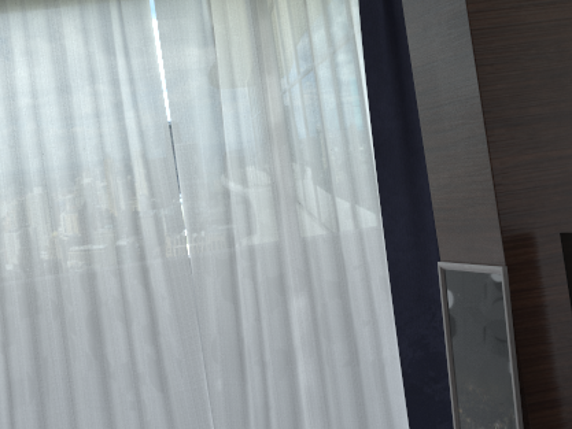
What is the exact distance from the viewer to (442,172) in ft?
14.0

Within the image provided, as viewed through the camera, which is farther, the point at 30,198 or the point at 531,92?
the point at 30,198

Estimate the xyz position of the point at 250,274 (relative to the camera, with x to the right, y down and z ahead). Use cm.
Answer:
(-16, 27, 542)

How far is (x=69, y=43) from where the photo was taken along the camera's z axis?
5232mm

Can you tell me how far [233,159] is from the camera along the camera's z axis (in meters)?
5.43

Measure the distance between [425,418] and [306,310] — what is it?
74 cm

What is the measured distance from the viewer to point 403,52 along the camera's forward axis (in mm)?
5581

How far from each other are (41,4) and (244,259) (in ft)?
4.73

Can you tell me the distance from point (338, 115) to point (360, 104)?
112 mm

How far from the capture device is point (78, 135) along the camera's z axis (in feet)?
17.1

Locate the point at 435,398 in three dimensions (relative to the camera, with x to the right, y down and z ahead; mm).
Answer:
(666, 823, 5631)

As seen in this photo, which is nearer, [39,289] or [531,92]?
[531,92]

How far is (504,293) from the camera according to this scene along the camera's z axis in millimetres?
3911

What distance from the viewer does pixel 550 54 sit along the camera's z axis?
3.97 meters

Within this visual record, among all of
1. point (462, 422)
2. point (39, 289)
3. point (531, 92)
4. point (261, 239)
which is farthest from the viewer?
point (261, 239)

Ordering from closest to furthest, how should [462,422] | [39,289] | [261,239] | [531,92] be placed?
[531,92], [462,422], [39,289], [261,239]

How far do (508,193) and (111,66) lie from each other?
6.64 feet

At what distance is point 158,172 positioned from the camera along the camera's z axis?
5.32m

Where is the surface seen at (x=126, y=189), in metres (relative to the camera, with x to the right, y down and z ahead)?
(-0.69, -0.11, 5.24)

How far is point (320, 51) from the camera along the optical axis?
18.2 feet

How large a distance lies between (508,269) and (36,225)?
2173 mm

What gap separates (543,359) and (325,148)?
182 centimetres

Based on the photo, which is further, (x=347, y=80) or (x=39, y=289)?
(x=347, y=80)
